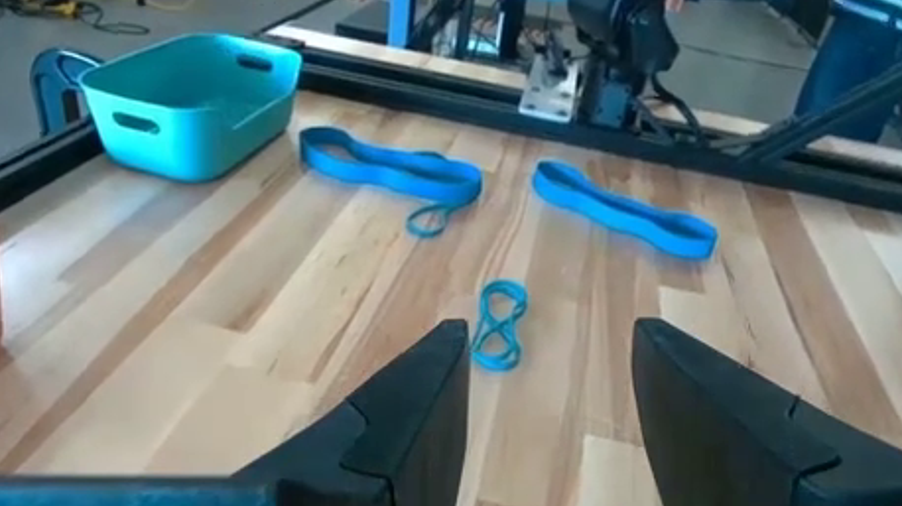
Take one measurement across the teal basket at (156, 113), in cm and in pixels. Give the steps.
Physical size ≈ 15.6 cm
Opposite edges: (104, 140), (299, 71)
Apparent size = √((299 − 104)² + (140 − 71)²) = 207 px
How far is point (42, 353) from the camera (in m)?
0.296
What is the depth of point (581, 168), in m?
0.563
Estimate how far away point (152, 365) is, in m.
0.301
